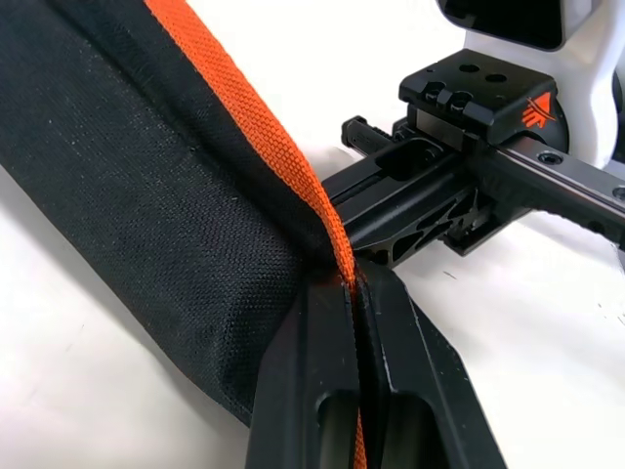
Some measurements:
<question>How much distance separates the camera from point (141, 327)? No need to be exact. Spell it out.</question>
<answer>One hundred thirteen millimetres</answer>
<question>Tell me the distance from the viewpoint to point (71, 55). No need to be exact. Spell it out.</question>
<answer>One hundred twelve millimetres</answer>
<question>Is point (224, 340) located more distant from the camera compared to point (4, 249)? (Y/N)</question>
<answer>N</answer>
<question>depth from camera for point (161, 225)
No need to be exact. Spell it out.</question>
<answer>Ninety-nine millimetres</answer>
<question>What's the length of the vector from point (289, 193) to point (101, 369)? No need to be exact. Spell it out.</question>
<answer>Seventy-one millimetres</answer>
